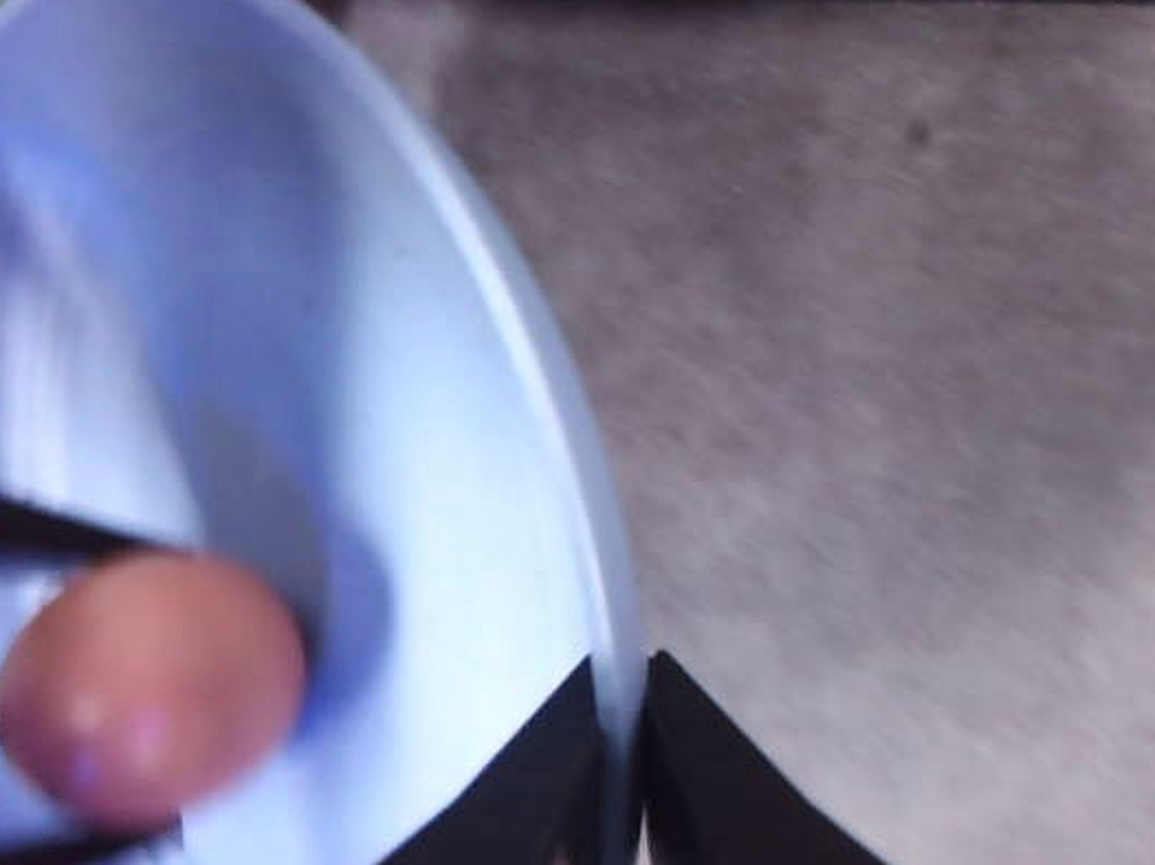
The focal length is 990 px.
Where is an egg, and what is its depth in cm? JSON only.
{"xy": [148, 690], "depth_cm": 15.6}
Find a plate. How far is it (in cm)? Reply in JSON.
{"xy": [232, 293], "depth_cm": 16.9}
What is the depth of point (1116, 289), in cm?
19.5
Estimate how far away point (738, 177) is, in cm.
23.6
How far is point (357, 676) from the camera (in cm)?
16.9
